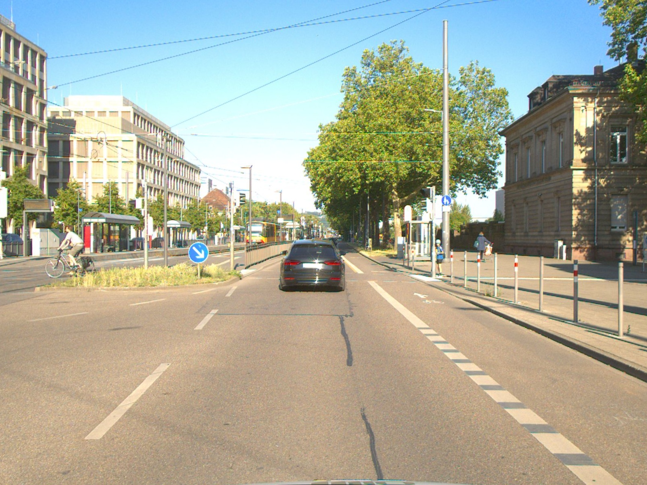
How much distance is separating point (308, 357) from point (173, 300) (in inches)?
310

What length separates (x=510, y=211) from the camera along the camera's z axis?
52720 mm

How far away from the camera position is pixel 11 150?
7449 cm

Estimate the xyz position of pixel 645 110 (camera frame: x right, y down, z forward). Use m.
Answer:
(16.78, -6.52, 33.79)

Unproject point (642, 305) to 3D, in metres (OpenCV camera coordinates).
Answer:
(7.07, 1.33, 14.42)

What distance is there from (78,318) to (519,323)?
27.4 ft

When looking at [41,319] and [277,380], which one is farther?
[41,319]

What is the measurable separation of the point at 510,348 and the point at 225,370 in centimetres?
431

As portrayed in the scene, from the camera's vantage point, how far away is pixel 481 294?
18.1m

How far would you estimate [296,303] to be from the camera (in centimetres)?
1536

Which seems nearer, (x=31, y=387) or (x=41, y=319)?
(x=31, y=387)

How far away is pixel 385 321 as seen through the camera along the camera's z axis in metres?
12.5

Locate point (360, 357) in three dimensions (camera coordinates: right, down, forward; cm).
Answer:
(48, 145, 867)

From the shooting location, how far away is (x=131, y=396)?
252 inches

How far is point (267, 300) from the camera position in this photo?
16.2m

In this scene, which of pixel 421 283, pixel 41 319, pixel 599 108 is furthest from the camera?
pixel 599 108

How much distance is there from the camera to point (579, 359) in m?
8.77

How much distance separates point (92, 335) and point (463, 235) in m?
66.2

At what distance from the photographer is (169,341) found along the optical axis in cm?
992

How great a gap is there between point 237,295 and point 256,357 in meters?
8.69

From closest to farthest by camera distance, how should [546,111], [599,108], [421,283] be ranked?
[421,283] < [599,108] < [546,111]

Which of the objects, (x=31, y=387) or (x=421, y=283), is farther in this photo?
(x=421, y=283)

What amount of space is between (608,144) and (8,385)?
38644 millimetres
